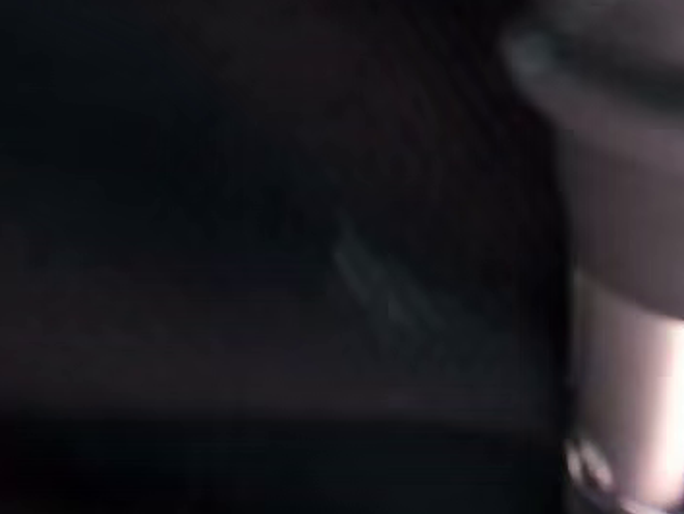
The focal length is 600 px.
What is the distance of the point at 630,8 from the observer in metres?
0.07

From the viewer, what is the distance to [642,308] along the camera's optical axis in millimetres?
88

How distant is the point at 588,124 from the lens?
0.242 ft

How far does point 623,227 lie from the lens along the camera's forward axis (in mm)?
81

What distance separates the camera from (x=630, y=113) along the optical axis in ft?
0.23

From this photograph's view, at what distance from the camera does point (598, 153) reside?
0.07 meters

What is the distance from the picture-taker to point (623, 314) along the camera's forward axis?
0.09m

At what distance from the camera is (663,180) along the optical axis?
0.235 feet

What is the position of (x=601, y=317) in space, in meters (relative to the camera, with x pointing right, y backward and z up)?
(0.042, -0.094, -0.010)

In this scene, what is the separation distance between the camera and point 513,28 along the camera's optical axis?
0.08 m
